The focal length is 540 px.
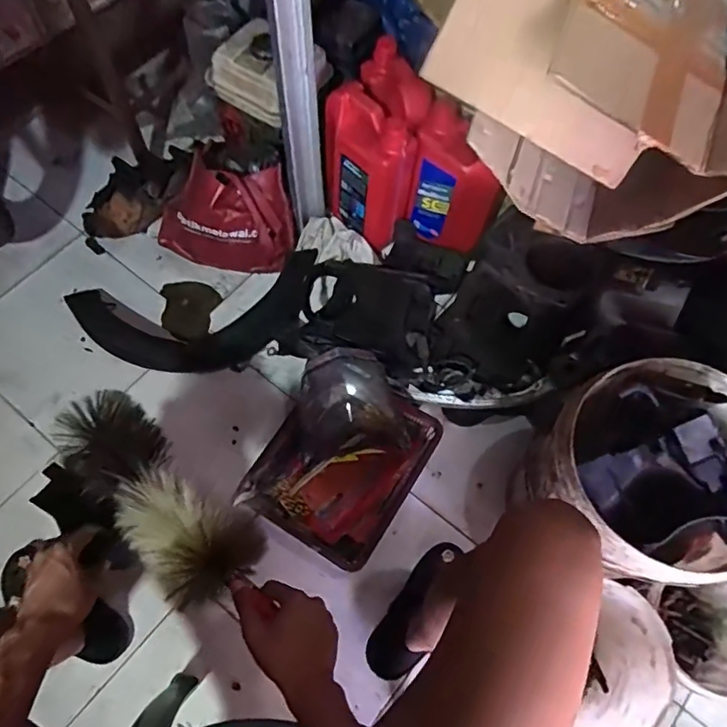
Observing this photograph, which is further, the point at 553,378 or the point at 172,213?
the point at 172,213

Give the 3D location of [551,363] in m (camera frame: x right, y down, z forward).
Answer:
(0.365, 0.003, 1.081)

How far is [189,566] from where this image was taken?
0.58 metres

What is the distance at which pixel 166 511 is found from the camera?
0.58 meters

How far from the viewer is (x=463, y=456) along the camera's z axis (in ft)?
3.78

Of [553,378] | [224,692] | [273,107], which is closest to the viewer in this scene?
[224,692]

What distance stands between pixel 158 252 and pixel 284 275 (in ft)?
1.07

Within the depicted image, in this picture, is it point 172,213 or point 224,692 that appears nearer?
point 224,692

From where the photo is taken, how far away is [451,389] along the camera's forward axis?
3.630 feet

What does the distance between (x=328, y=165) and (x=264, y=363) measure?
0.48 m

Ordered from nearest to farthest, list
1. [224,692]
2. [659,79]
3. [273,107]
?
[659,79] < [224,692] < [273,107]

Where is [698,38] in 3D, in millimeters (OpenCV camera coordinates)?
(434, -419, 774)

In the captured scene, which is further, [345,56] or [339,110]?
[345,56]

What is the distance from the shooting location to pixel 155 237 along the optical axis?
1.33m

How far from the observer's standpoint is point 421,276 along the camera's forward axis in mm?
1288

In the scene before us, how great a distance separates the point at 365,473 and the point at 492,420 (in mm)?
332

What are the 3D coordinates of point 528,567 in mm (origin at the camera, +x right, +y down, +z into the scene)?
(155, 193, 500)

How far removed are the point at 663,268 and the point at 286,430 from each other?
773 mm

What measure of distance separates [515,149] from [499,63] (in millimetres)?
116

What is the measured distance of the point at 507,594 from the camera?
1.622ft

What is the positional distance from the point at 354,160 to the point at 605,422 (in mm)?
724

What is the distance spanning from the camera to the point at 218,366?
1.17 metres

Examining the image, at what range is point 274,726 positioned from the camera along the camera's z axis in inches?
21.58
